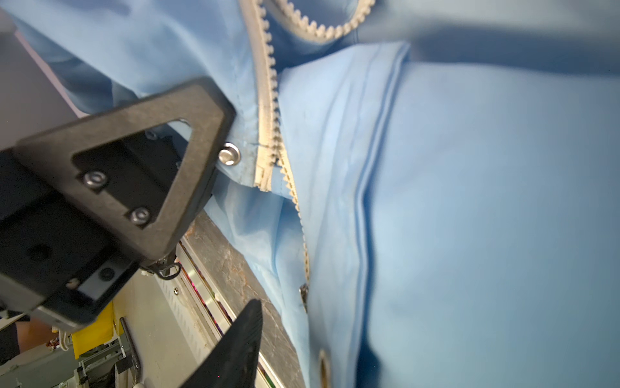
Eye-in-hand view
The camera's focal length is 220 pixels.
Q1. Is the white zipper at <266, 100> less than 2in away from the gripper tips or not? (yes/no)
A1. No.

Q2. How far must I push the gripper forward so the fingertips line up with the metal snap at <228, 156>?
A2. For the fingertips to be even with the metal snap at <228, 156>, the arm must advance 1.0in.

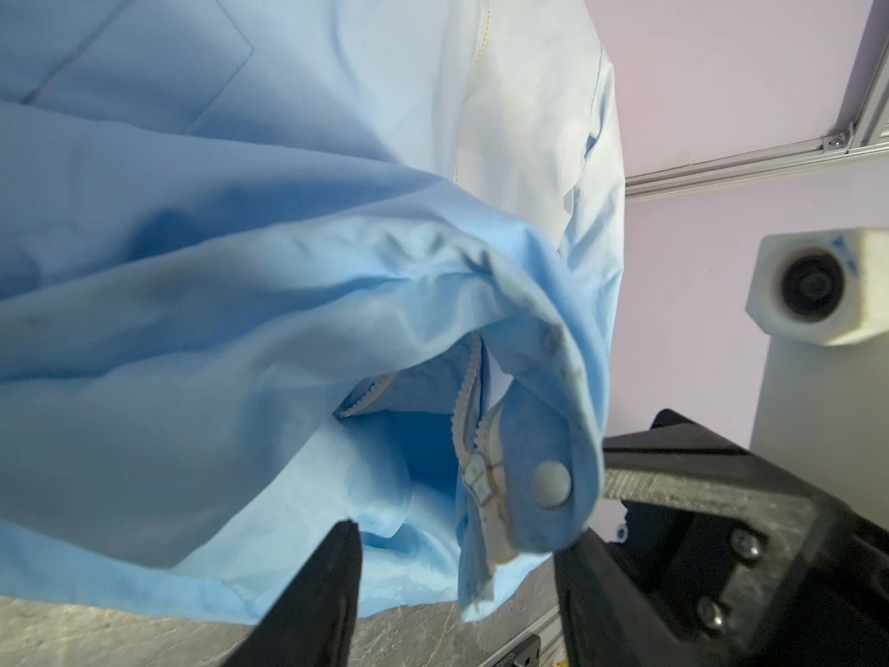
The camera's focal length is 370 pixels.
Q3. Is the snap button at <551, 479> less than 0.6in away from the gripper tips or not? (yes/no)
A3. No.

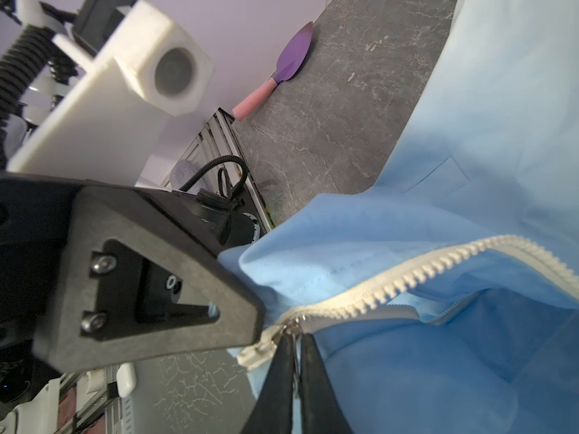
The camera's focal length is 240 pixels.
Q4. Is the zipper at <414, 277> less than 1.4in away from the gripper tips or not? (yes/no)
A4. No.

